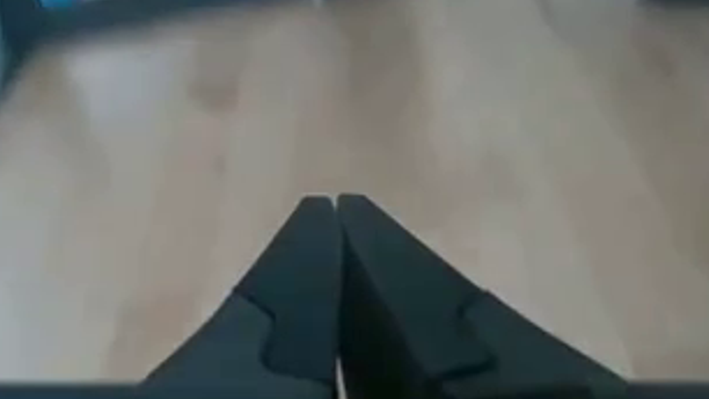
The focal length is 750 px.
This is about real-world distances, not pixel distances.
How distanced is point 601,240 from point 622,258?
0.015m

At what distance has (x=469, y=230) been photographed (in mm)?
399

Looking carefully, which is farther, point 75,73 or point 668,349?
point 75,73

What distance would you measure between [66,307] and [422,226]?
7.79 inches

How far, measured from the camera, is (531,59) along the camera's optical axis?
53.7 centimetres

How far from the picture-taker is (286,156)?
0.487 meters

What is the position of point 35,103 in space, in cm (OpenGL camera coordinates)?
(-28.2, 8.4, -63.1)

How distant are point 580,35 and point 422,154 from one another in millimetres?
171

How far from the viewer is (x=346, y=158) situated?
0.472 meters

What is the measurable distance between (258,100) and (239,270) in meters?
0.191

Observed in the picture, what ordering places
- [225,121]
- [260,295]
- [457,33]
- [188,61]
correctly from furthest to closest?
1. [188,61]
2. [457,33]
3. [225,121]
4. [260,295]

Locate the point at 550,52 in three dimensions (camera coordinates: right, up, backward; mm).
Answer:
(134, 104, -538)

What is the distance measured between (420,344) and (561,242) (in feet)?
1.070

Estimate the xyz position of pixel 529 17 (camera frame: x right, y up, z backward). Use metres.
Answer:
(0.133, 0.141, -0.589)

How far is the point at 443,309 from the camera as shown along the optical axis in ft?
0.250

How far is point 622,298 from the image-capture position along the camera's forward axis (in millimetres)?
348

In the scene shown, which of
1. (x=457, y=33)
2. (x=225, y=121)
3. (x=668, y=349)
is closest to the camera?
(x=668, y=349)

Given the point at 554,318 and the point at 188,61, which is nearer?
the point at 554,318

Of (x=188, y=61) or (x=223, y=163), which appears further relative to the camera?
(x=188, y=61)

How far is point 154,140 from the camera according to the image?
535 mm

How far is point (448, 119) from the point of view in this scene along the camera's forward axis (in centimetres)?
49.0

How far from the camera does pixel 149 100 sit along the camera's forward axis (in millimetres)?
593

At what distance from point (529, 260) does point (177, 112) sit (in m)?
0.306
